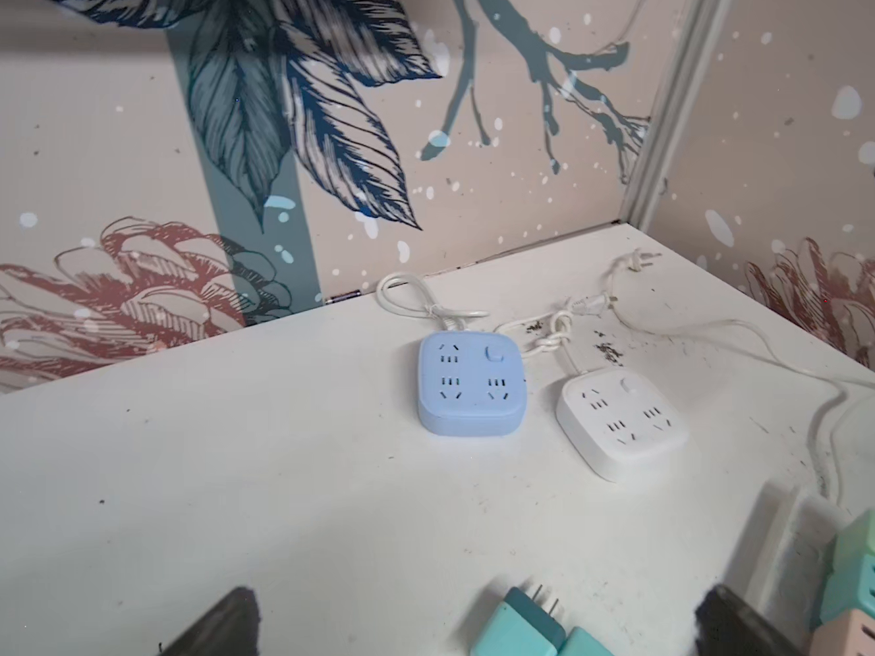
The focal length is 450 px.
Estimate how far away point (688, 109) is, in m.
0.687
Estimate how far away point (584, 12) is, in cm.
54.4
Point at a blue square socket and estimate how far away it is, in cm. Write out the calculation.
Location: (472, 386)
Edges: (418, 383), (525, 383)
Apparent size = 525 - 418 = 107 px
Real size ≈ 9.8 cm
Distance from the camera = focal length * real size / apparent size = 450 * 9.8 / 107 = 41.2 cm
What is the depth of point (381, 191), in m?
0.518
